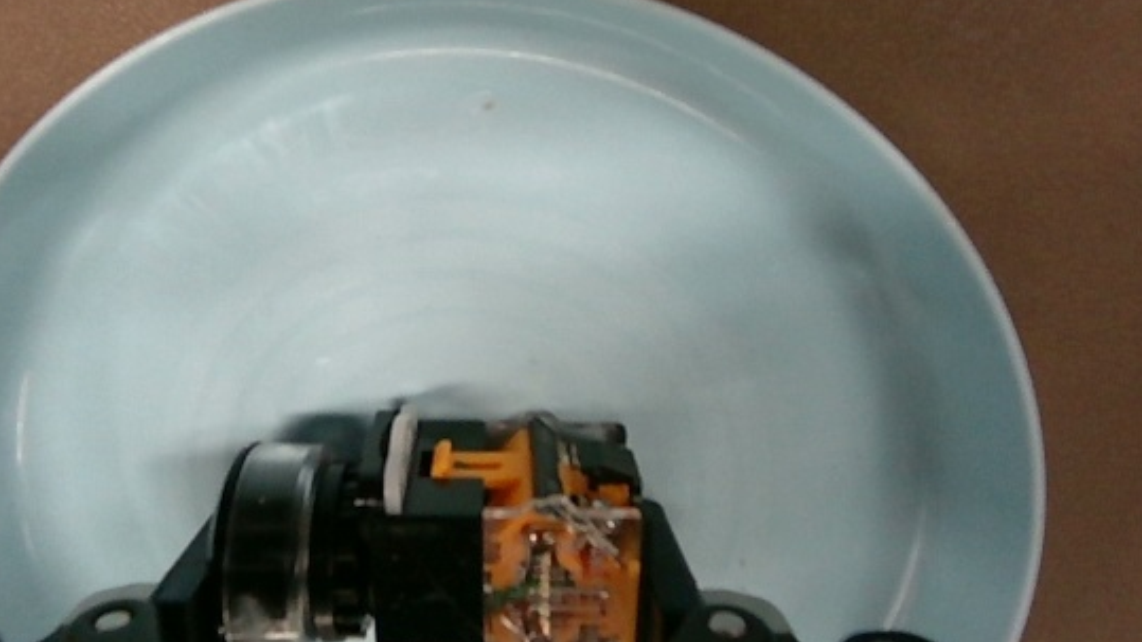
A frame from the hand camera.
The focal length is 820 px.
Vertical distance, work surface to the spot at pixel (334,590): 0.033 m
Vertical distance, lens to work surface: 0.137 m
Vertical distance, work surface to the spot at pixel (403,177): 0.000 m
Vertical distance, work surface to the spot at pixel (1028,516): 0.020 m
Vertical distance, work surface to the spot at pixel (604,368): 0.000 m
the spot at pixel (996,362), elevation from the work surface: 0.017 m
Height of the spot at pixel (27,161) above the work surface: 0.020 m
